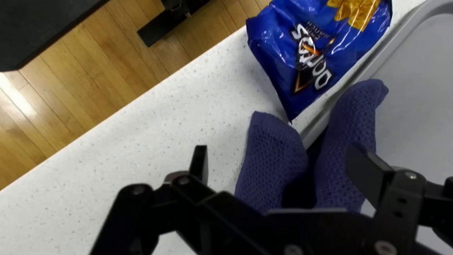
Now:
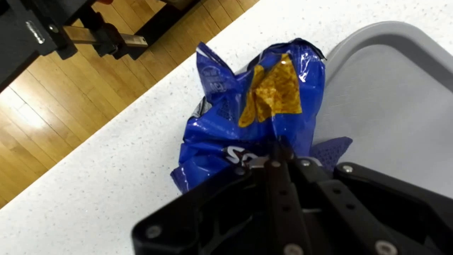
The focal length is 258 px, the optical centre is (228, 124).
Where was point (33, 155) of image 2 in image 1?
[30, 138]
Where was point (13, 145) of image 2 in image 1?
[10, 126]
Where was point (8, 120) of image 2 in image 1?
[8, 100]
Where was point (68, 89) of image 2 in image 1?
[75, 72]
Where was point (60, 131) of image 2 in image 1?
[62, 116]
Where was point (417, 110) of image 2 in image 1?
out of view
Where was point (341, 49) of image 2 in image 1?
[418, 12]
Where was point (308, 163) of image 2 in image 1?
on the gripper
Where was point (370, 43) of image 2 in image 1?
[442, 11]
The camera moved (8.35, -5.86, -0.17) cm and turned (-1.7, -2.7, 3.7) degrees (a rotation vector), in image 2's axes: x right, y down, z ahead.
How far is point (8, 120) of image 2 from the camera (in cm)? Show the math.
Match in image 1: (8, 100)
Lens distortion: small
With the camera's turn undone = (8, 100) rotated by (1.7, 2.7, -3.7) degrees = (26, 107)
Shift in x = 26 - 8 = 18 px
Pixels from centre = 26 - 228 = -202 px
Depth = (focal length * move right - pixels from centre * move ahead) / shift = (258 * 8.35 - (-202) * (-0.17)) / 18 = (2154.3 - 34.34) / 18 = 2119.96 / 18 = 117.8 cm
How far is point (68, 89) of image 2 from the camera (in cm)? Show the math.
Match in image 1: (75, 72)
Lens distortion: small
With the camera's turn undone = (75, 72) rotated by (1.7, 2.7, -3.7) degrees = (87, 75)
Shift in x = 87 - 68 = 19 px
Pixels from centre = 87 - 228 = -141 px
Depth = (focal length * move right - pixels from centre * move ahead) / shift = (258 * 8.35 - (-141) * (-0.17)) / 19 = (2154.3 - 23.97) / 19 = 2130.33 / 19 = 112.1 cm
